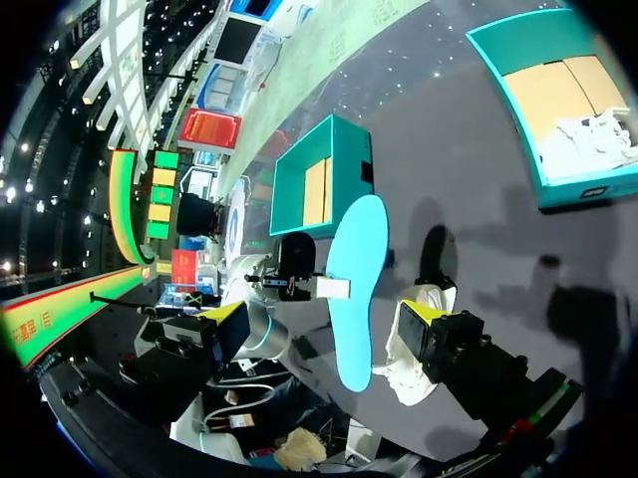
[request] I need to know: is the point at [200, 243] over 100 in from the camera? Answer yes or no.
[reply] Yes.
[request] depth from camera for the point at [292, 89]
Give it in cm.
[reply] 324.9 cm.
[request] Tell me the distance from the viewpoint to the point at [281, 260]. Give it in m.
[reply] 0.317 m.
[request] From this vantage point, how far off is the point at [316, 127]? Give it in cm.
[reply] 55.7 cm.
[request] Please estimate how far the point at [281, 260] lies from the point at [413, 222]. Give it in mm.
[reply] 299 mm.
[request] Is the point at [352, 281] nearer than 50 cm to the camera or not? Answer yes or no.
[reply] Yes.
